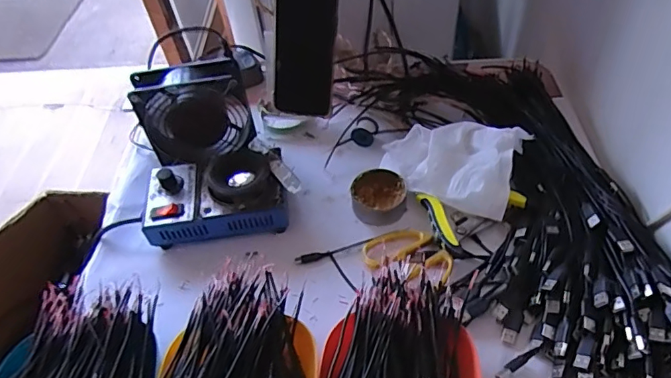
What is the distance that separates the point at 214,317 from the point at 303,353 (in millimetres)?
84

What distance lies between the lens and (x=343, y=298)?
50.8 cm

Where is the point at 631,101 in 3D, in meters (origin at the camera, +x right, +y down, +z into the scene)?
(0.339, -0.101, 0.551)

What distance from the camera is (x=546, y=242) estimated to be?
0.486 meters

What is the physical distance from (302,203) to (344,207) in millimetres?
48

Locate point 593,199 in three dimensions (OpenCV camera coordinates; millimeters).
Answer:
(281, 11, 517)

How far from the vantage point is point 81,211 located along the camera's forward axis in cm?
84.4

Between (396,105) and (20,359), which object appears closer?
(20,359)

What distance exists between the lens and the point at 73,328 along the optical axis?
45.8 centimetres

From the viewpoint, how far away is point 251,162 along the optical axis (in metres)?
0.563

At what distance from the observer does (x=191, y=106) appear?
616 mm

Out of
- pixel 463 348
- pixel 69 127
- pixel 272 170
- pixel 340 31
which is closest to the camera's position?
pixel 463 348

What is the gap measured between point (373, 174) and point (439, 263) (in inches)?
5.69

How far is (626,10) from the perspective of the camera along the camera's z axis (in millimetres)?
561

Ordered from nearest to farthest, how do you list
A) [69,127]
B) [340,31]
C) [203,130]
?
[203,130], [340,31], [69,127]

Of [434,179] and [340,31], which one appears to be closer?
[434,179]

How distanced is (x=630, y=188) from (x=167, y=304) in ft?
1.702

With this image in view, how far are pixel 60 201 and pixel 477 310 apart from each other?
26.81 inches

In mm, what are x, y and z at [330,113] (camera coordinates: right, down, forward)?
(-5, -96, 664)

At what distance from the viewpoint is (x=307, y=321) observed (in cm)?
48.6

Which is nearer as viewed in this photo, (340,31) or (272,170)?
(272,170)

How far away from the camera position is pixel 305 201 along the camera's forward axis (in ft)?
1.942

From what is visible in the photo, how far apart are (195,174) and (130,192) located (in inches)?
4.01
